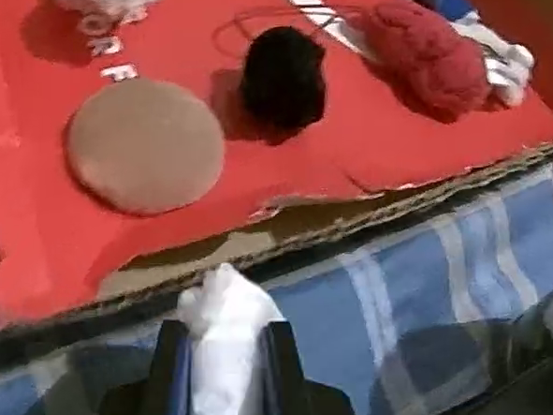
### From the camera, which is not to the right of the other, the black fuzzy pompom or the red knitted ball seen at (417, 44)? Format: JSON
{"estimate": "the black fuzzy pompom"}

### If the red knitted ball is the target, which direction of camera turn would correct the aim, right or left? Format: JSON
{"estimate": "right"}

